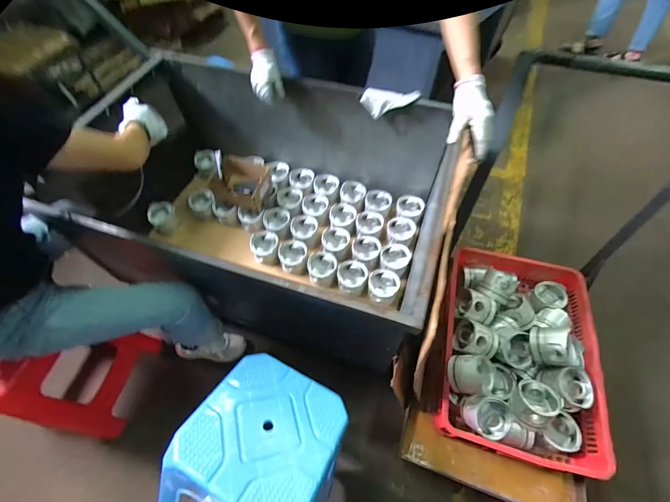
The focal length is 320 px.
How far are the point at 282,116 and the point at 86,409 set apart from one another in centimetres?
120.6

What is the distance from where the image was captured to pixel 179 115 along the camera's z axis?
1.265 metres

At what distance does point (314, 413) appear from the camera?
0.674m

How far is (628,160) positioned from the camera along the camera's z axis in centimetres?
152.9

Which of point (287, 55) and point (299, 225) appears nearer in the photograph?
point (287, 55)

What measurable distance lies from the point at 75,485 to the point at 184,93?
1.431 m

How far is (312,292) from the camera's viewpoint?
646mm

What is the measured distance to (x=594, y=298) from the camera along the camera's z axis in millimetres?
1371

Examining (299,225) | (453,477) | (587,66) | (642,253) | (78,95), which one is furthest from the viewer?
(78,95)

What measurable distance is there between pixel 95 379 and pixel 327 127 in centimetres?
128.2

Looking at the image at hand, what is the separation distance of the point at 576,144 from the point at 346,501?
203.0 centimetres

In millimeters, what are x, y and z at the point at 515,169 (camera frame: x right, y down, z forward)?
(991, -448, 1728)

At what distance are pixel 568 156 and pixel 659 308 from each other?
2.920 ft

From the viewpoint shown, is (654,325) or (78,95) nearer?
(654,325)

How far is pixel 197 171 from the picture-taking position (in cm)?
140.4

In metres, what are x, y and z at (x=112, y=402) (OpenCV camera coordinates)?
(-0.755, 0.514, 1.072)

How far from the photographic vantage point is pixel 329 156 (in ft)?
4.290

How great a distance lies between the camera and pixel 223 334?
3.893 feet

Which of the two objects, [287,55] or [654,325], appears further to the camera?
[654,325]

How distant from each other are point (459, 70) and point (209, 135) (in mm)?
1088

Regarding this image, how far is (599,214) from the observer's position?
1587 mm

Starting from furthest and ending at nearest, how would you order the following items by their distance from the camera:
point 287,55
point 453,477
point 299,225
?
point 299,225
point 287,55
point 453,477

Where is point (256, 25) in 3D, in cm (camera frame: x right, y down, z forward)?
(-23.6, -67.7, 94.6)
